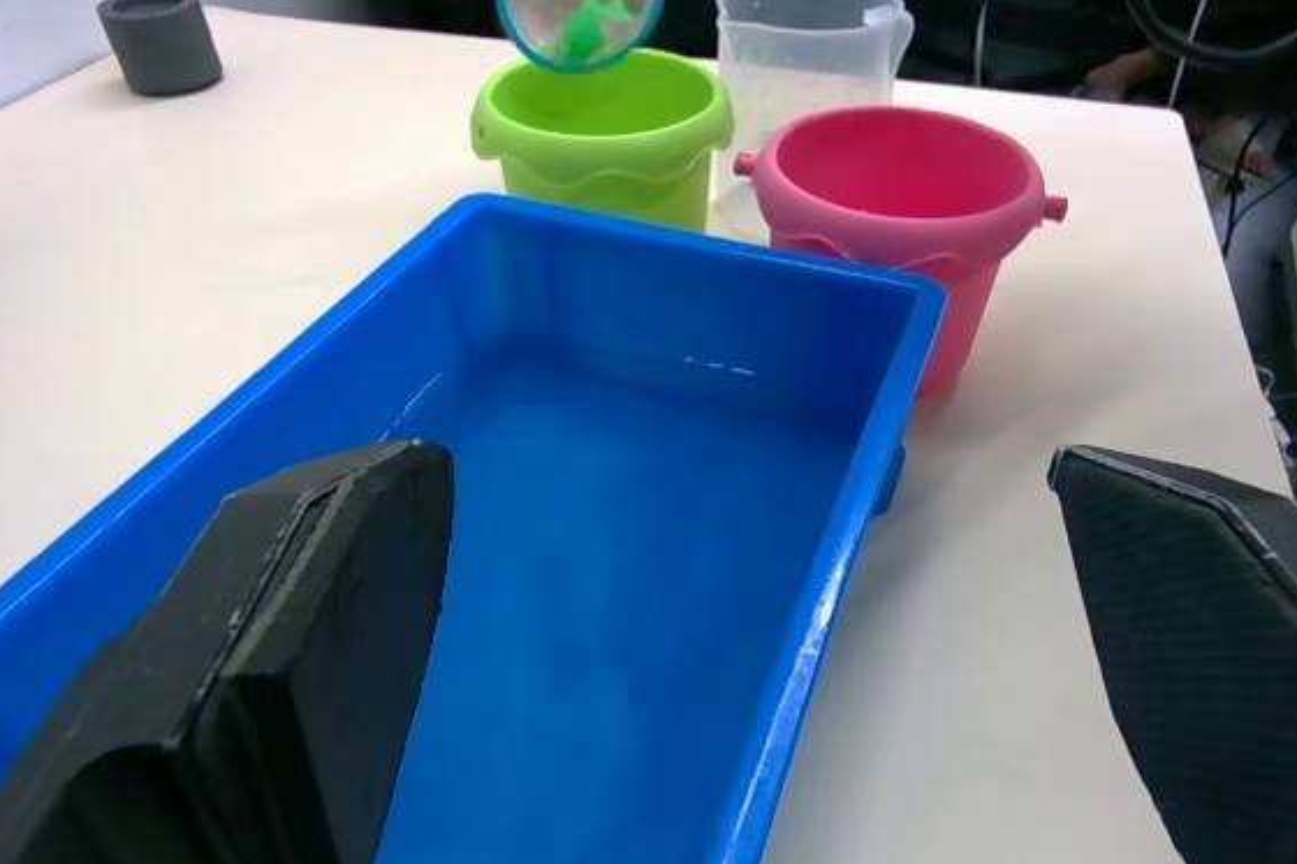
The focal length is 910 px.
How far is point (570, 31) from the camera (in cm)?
37.3
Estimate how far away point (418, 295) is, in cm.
32.7
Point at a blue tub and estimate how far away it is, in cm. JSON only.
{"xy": [566, 740], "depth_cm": 24.6}
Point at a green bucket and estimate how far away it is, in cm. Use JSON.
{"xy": [633, 149], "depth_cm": 35.0}
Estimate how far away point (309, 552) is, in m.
0.065
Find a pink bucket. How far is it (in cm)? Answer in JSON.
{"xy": [925, 193], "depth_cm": 37.8}
